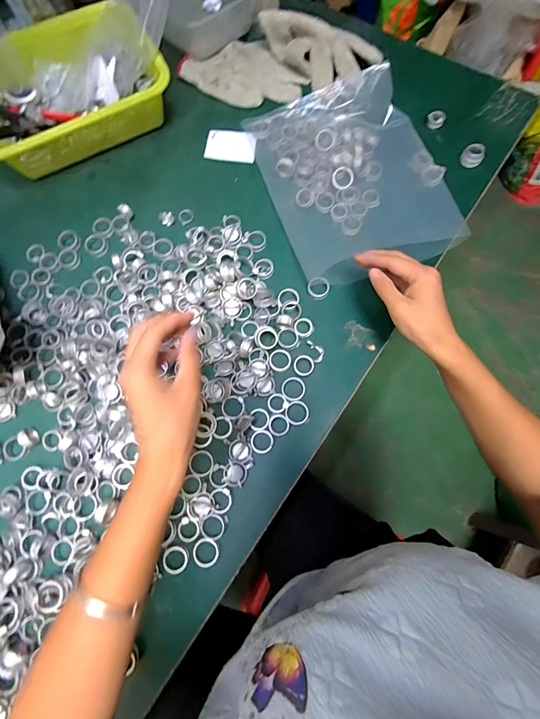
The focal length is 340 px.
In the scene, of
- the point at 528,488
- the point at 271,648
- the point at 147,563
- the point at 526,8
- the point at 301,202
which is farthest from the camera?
the point at 526,8

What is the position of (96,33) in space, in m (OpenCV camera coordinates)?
(-0.249, -0.470, 0.491)

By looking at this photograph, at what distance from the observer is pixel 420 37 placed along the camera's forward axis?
1.190 meters

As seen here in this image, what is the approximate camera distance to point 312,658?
0.206 meters

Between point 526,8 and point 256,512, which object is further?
point 526,8

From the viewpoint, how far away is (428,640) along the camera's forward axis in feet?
0.641

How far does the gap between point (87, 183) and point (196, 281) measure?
235 mm

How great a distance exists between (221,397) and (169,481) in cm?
15.5

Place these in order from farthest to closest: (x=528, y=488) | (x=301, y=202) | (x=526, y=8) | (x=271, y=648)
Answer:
1. (x=526, y=8)
2. (x=301, y=202)
3. (x=528, y=488)
4. (x=271, y=648)

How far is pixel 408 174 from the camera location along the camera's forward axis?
0.469m

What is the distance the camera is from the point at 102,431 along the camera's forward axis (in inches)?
15.61

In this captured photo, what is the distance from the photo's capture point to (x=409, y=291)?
0.345m

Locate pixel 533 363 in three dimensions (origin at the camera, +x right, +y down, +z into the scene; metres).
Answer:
(0.815, 0.014, 1.056)

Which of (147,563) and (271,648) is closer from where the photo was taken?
(271,648)

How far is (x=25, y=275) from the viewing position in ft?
1.475

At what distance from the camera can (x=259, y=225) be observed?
465 millimetres

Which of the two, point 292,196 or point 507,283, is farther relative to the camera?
point 507,283

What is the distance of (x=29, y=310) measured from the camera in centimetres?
43.1

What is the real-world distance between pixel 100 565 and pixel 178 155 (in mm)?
524

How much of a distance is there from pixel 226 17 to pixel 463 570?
764 millimetres

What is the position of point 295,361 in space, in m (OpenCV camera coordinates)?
(0.030, 0.002, 0.407)

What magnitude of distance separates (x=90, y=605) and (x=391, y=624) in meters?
0.205

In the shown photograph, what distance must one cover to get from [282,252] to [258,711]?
432 millimetres
